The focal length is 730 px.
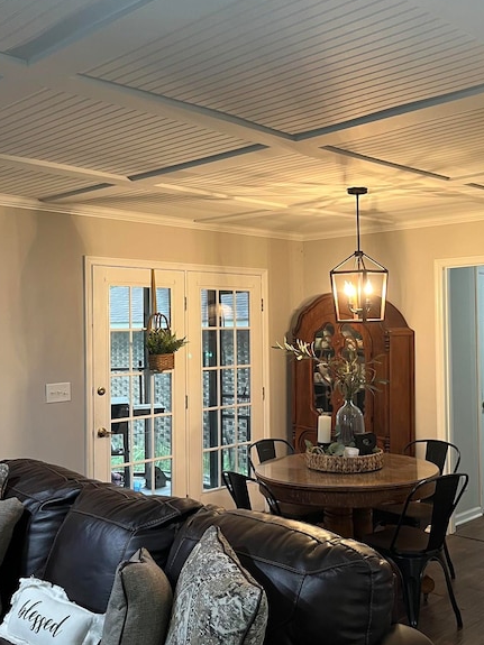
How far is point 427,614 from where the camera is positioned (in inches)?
160

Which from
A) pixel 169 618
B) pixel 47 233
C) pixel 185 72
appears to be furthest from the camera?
pixel 47 233

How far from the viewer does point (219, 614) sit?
66.8 inches

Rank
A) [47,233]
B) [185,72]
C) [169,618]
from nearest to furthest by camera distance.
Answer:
[169,618]
[185,72]
[47,233]

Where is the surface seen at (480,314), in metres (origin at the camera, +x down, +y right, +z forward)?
(-0.07, 2.08, 6.25)

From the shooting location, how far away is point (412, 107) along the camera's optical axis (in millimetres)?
2836

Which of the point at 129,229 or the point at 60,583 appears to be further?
the point at 129,229

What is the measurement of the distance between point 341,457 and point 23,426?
2075 millimetres

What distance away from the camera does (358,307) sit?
4.59m

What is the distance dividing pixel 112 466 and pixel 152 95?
10.5 feet

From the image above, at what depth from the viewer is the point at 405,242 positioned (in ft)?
19.2

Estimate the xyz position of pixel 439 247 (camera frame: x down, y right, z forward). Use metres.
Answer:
(-0.59, 1.55, 5.62)

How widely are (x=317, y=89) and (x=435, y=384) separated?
3.52 meters

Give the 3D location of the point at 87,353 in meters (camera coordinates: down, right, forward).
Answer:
(0.22, -1.08, 5.11)

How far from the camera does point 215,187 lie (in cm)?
450

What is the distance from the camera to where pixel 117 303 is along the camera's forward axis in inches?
209

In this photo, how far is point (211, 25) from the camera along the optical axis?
6.92 feet

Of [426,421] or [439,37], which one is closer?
[439,37]

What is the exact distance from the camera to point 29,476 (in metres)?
3.30

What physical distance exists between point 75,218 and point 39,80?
259 cm

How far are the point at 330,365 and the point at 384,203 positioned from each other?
1328 millimetres

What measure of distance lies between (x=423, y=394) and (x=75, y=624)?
3.91 metres
